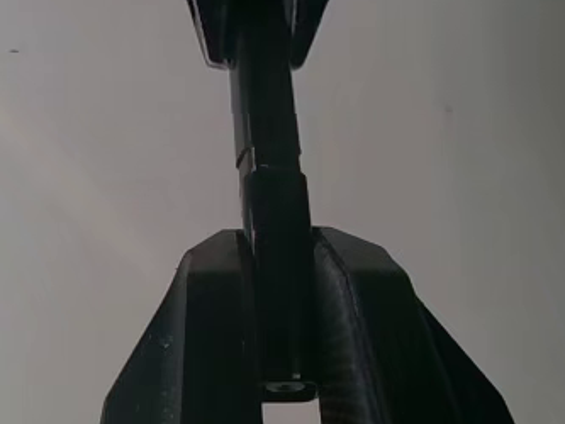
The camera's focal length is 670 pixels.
**Question:** The spot at (306,360) or the spot at (77,167), farther from camera?
**Answer:** the spot at (77,167)

**Question:** Along the viewing direction, how far away is the cap near (280,280) (millimetres)? A rough figure will do.
**Answer:** approx. 93mm

**Question:** What's the as-the-crow-flies distance from the spot at (245,223) to the cap near (280,280) (millimetres)? A rough figure will do.
**Answer:** approx. 12mm

**Question:** Order the spot at (413,343) and the spot at (94,260) by distance to the camera: which is closest?
**Answer:** the spot at (413,343)

**Question:** camera to the spot at (290,357) distance pls
(Unit: millimetres) A rough figure will do.
**Answer:** approx. 89mm

